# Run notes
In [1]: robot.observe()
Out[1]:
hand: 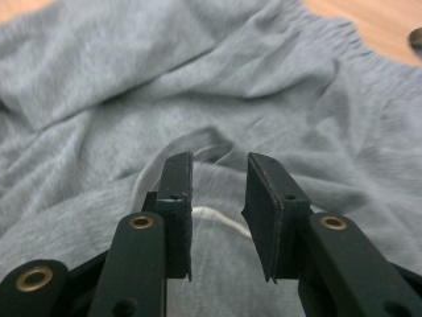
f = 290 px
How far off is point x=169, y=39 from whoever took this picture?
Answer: 171mm
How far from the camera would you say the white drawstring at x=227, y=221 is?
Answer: 148mm
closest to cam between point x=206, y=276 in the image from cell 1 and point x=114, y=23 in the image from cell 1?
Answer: point x=206, y=276 in the image from cell 1
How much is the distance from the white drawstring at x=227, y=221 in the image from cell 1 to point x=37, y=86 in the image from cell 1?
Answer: 122mm
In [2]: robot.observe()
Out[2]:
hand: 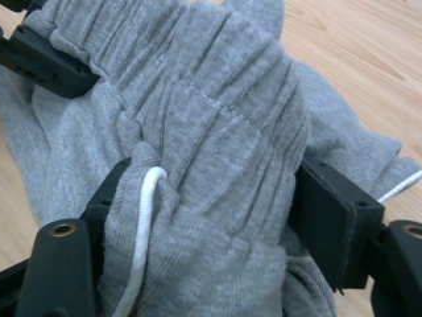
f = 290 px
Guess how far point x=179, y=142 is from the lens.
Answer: 84mm
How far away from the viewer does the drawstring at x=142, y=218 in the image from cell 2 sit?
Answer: 70mm
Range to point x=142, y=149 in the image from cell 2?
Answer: 93mm
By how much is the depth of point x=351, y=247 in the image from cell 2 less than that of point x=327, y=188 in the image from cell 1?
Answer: 75mm
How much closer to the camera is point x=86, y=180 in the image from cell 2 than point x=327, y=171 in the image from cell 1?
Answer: 54mm
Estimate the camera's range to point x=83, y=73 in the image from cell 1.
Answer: 152mm
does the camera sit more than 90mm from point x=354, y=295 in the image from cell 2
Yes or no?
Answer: yes
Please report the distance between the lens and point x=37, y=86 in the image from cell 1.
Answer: 144mm
